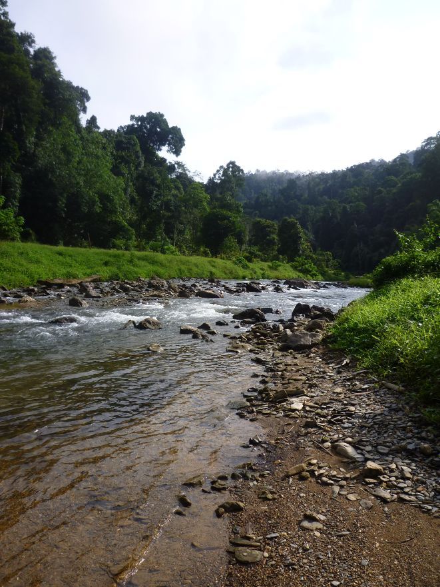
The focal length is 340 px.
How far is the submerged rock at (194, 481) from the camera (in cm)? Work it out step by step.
Endpoints: (182, 485), (203, 478)
Real span ≈ 27.7 cm
Apparent span = √((203 − 182)² + (485 − 478)²) = 22 px
Distance = focal length × real span / apparent span = 340 × 27.7 / 22 = 428.1 cm
